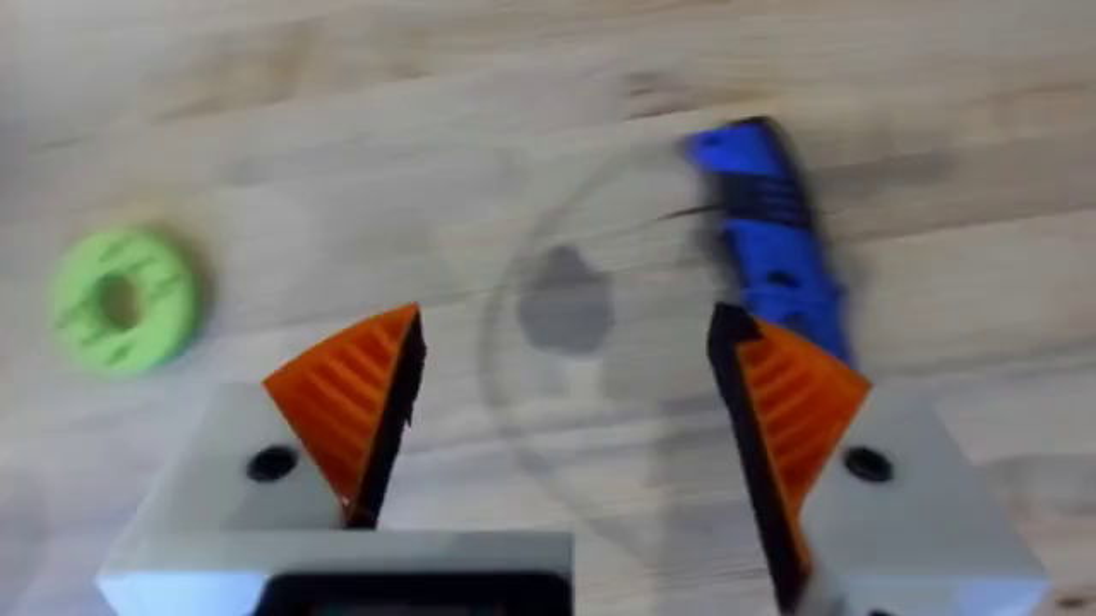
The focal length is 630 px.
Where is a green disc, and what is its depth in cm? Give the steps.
Location: (124, 293)
Opposite edges: (52, 302), (197, 302)
Apparent size = 197 - 52 = 145 px
Actual size ≈ 9.1 cm
Depth = focal length × actual size / apparent size = 630 × 9.1 / 145 = 39.5 cm
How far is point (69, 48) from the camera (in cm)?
39.2
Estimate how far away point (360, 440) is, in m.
0.157
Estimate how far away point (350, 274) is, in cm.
38.8
